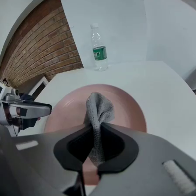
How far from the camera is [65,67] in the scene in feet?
2.064

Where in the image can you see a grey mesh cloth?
[98,107]

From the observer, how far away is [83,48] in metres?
0.319

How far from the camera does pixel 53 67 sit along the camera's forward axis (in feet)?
2.075

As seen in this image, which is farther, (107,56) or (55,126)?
(107,56)

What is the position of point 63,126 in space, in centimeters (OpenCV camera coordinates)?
(-10.3, 8.9, 18.3)

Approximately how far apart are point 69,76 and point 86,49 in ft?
0.642

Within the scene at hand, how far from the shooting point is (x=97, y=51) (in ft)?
0.835

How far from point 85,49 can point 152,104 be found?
0.415 meters

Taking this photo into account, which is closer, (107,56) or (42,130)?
(42,130)

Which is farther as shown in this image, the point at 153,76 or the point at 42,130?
the point at 153,76

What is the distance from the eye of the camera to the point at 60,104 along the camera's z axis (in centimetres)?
20.3

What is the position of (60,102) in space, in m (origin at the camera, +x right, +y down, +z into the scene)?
(-0.126, 0.017, 0.204)

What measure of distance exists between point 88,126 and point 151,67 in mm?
395

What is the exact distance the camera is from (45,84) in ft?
2.473

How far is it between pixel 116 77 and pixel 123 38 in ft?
0.757

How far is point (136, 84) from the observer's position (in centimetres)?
22.5

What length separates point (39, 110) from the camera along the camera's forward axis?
0.137m
